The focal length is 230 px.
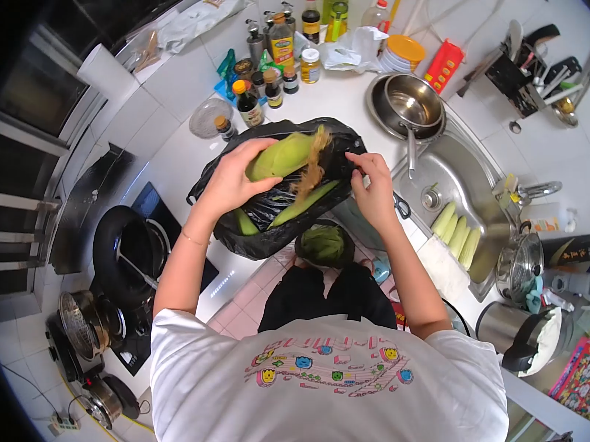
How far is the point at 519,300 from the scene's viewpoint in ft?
1.53

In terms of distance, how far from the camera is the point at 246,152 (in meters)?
0.30

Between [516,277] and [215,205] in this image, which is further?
[516,277]

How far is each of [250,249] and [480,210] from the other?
92.8 cm

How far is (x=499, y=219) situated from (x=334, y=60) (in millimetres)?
925

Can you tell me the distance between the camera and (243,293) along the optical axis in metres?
1.35

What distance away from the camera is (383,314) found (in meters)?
0.48

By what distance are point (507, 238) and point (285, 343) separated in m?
1.08

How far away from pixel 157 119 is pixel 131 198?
329 millimetres

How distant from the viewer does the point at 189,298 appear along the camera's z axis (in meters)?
0.32

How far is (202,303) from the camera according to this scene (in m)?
1.39

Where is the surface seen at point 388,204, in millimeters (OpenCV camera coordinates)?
(151, -28, 343)

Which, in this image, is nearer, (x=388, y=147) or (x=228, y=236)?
(x=228, y=236)

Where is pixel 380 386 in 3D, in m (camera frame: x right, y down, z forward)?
(0.088, 0.181, 0.183)

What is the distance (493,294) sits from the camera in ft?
1.75

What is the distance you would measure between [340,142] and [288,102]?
0.33m

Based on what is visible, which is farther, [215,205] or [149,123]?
[149,123]

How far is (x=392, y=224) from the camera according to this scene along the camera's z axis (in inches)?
13.67

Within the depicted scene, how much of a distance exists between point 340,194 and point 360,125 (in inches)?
12.02

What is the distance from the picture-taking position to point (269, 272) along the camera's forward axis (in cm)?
135.5

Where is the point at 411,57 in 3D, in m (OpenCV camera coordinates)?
(0.338, -0.509, 0.487)
